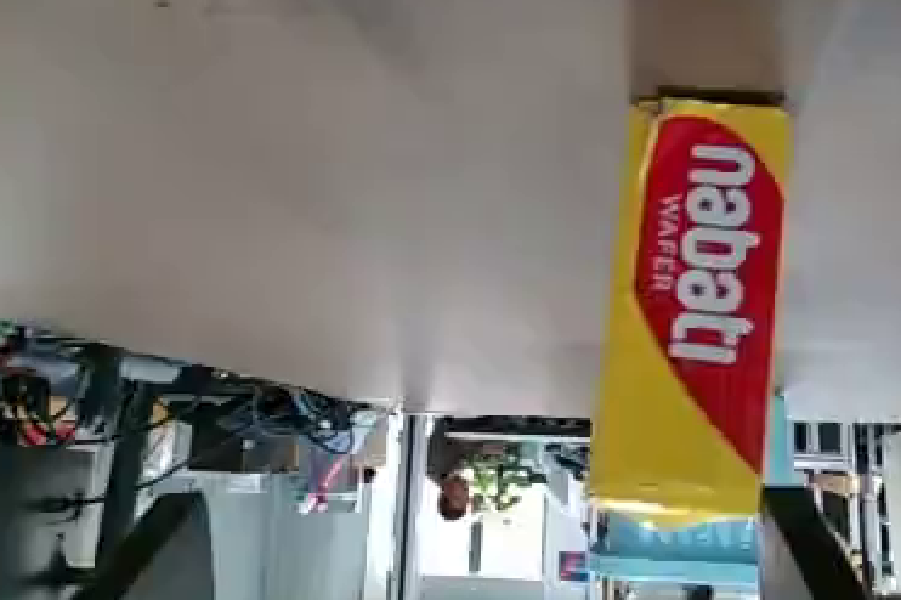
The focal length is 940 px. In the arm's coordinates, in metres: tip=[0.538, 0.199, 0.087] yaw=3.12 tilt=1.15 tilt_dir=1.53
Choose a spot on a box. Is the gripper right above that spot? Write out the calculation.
Box: pixel (695, 297)
Where the gripper would land: (522, 21)
Offset right in the picture ~ 0.038 m
Offset up in the picture ~ -0.033 m
Picture right, in the arm's axes = (cos(yaw), sin(yaw)) = (cos(3.12), sin(3.12)) = (-1.000, 0.022)
Picture up, in the arm's axes = (-sin(yaw), cos(yaw)) = (-0.022, -1.000)
Move = offset right * picture right + offset up * picture up = 0.038 * (-1.000, 0.022) + (-0.033) * (-0.022, -1.000) = (-0.037, 0.034) m
Goal = tip + move = (0.538, 0.199) + (-0.037, 0.034) = (0.501, 0.233) m
Distance to move = sqrt((-0.037)**2 + 0.034**2) = 0.050 m
Lined up (within 0.02 m)? 0.050 >= 0.02, so no
